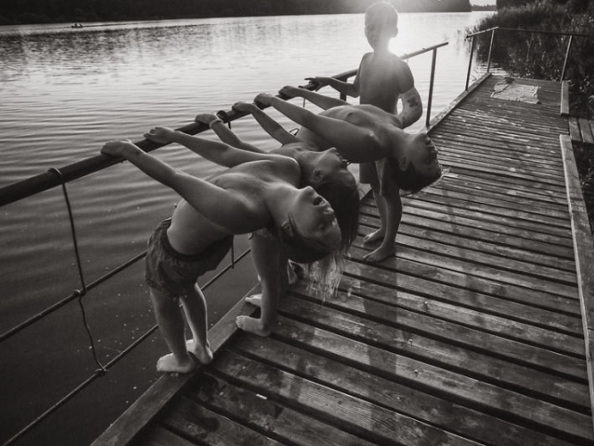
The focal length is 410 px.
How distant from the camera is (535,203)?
3823mm

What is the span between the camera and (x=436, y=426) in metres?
1.81

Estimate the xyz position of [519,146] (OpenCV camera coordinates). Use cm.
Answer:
(295, -102, 549)

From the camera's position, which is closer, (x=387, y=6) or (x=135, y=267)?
(x=387, y=6)

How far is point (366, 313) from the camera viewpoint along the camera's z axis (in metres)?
2.46

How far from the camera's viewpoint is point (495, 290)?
8.70ft

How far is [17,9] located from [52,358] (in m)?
63.5

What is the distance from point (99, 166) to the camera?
4.95ft

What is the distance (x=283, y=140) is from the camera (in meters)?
2.18

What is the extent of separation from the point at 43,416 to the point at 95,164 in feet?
3.67

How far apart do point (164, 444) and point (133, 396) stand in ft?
7.22

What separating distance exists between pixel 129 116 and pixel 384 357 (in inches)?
417

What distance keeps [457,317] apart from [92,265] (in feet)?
14.7

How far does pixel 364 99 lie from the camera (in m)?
2.90

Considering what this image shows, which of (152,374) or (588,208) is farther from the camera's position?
(588,208)

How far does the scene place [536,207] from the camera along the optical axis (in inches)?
147

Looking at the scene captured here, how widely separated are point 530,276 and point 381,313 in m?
1.12

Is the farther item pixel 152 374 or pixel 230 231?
pixel 152 374

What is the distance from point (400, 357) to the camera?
2167 millimetres

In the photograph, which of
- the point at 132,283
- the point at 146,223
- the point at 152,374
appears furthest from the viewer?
the point at 146,223

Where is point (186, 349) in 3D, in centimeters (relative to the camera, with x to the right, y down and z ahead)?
(-54, 61, 203)

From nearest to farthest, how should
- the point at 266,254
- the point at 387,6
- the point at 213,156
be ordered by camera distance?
the point at 213,156, the point at 266,254, the point at 387,6

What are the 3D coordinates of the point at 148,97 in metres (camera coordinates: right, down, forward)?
(-4.66, -3.94, 12.94)
